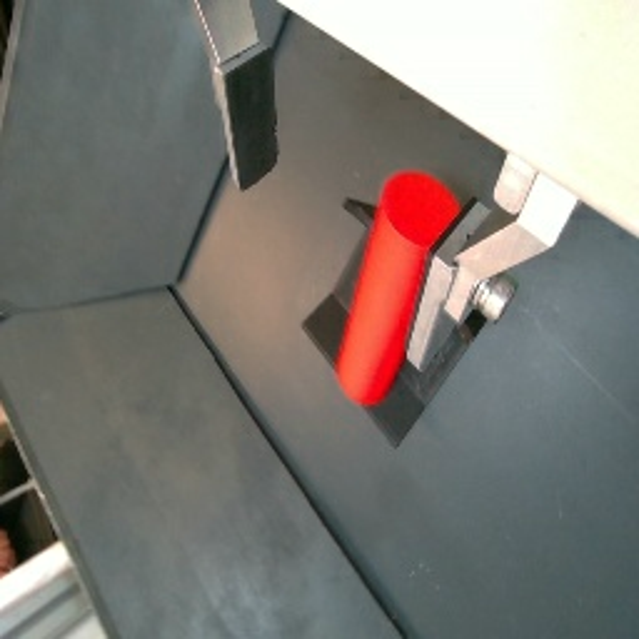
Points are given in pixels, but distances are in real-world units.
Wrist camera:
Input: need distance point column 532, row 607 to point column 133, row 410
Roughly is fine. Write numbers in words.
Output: forty-two centimetres
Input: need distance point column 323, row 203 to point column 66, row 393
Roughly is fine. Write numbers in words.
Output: thirty-four centimetres
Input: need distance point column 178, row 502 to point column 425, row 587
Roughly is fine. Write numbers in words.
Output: twenty-six centimetres
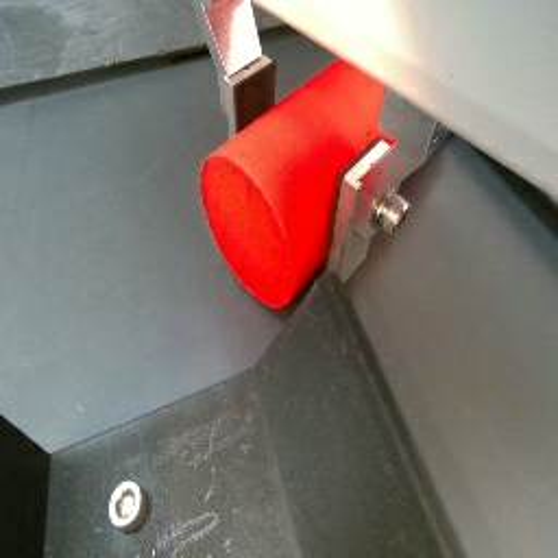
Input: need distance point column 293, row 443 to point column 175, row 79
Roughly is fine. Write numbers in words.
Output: twenty-two centimetres
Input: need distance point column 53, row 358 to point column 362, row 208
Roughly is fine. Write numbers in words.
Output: thirteen centimetres
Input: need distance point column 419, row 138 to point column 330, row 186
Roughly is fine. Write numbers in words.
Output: three centimetres
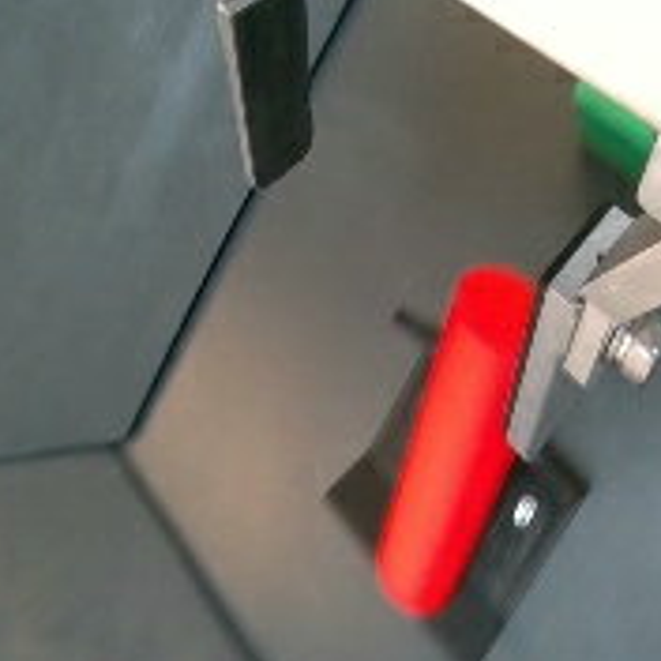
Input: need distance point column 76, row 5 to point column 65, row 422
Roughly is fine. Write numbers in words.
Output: twenty-four centimetres
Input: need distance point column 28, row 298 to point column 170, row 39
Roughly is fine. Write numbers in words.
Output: eighteen centimetres
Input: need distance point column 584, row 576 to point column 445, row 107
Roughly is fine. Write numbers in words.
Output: twenty-four centimetres
